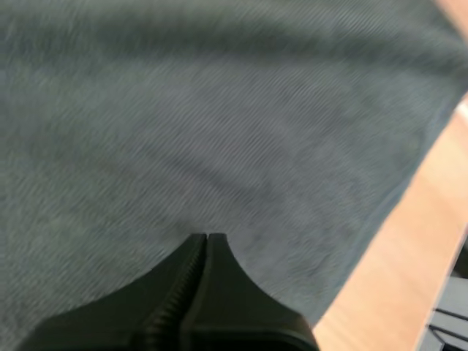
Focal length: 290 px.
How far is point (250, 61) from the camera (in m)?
0.178
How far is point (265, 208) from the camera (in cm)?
16.5
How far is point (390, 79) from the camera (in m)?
0.222
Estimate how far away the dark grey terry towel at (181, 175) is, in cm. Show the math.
True size: about 25.2 cm
Edges: (5, 175), (412, 175)
Apparent size = 412 - 5 = 407 px
Depth = focal length * true size / apparent size = 290 * 25.2 / 407 = 18.0 cm
